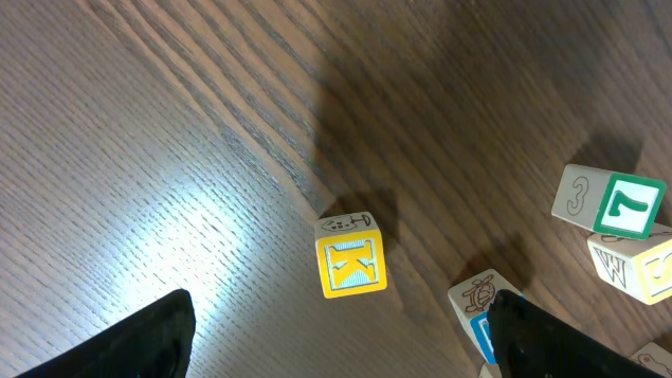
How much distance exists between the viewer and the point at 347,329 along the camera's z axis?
196 millimetres

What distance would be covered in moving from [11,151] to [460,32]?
22.5 centimetres

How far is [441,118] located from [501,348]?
4.59 inches

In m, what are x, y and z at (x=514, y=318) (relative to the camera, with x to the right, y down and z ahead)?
(0.043, 0.031, 0.082)

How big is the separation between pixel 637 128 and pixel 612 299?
3.99 inches

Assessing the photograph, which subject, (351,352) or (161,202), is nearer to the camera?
(161,202)

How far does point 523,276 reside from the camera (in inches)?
7.74

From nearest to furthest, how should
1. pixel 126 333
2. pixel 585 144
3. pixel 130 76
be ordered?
pixel 126 333, pixel 130 76, pixel 585 144

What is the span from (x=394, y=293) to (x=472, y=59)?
13.0cm

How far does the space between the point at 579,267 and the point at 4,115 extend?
0.31 m

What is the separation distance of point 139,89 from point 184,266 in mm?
91

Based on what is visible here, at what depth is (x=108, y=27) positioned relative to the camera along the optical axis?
0.16 metres

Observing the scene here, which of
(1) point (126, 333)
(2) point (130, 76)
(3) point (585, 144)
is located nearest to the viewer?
(1) point (126, 333)

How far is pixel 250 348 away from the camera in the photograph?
19.5cm

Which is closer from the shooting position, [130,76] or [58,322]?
[130,76]

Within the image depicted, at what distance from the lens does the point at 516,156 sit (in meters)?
0.18

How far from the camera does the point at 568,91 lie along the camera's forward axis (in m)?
0.18

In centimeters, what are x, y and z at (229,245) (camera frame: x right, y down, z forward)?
(-5.6, 3.0, 18.2)

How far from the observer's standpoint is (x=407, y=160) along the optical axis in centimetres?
17.8

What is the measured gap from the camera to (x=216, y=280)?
0.18 metres

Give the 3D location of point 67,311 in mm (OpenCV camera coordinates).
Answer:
(-145, 66, 184)

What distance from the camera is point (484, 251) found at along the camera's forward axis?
0.19 m

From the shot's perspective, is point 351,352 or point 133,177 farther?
point 351,352
